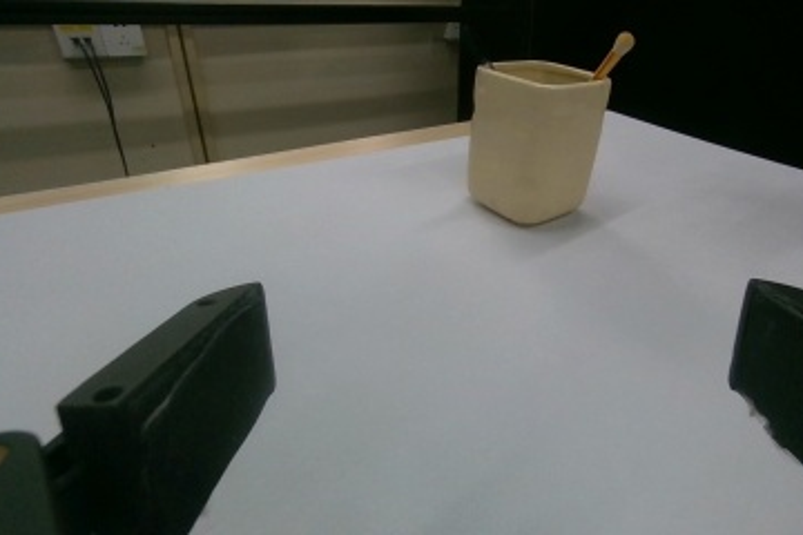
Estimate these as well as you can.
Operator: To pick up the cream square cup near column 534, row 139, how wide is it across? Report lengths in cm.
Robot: 9.9 centimetres
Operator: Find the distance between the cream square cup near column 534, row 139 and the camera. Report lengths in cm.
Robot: 33.9 centimetres
